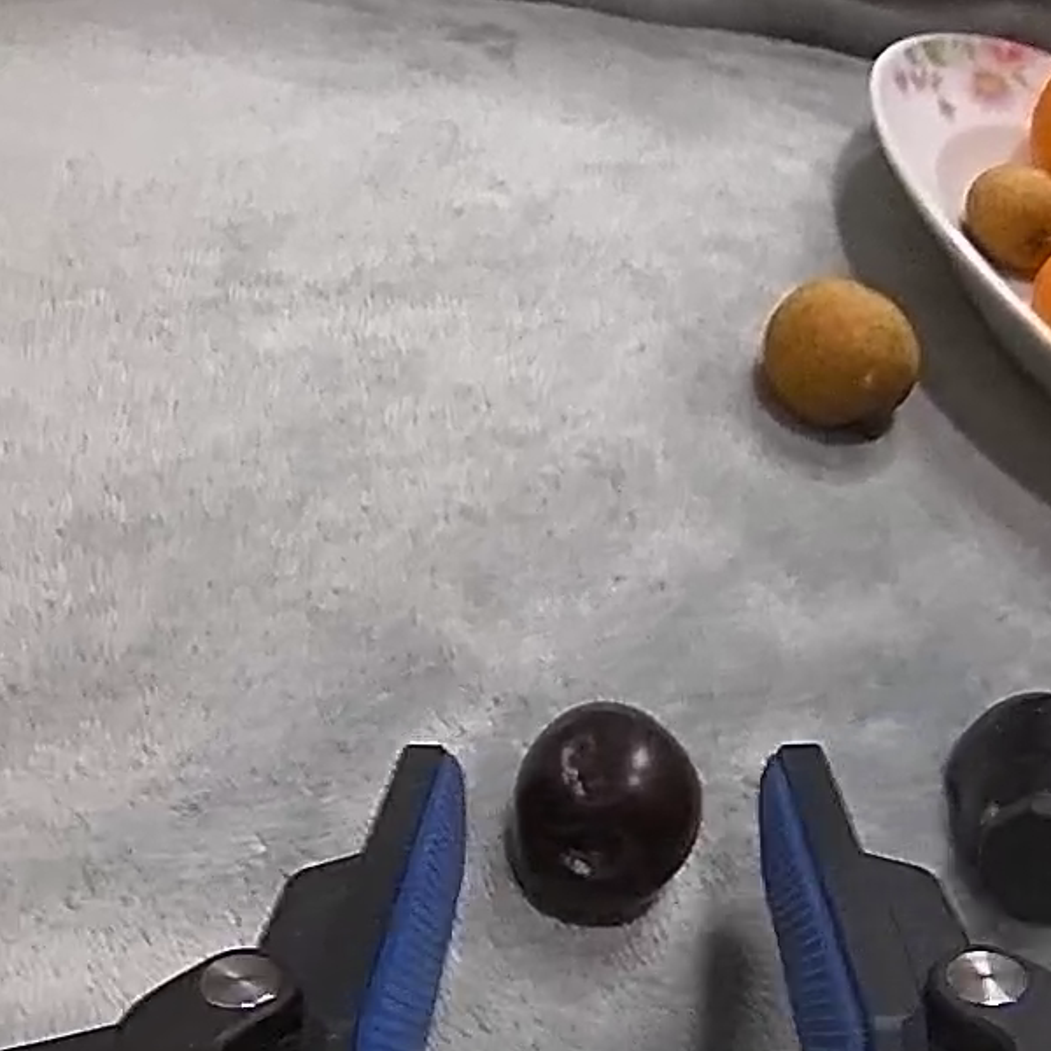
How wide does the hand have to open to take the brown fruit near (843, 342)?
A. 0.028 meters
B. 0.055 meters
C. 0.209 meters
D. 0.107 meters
A
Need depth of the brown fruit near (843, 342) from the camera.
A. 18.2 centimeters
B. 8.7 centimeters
A
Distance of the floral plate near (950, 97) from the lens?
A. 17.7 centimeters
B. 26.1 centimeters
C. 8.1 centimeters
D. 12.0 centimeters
B
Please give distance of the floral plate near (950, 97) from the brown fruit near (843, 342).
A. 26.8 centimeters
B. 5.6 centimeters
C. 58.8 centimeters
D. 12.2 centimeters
D
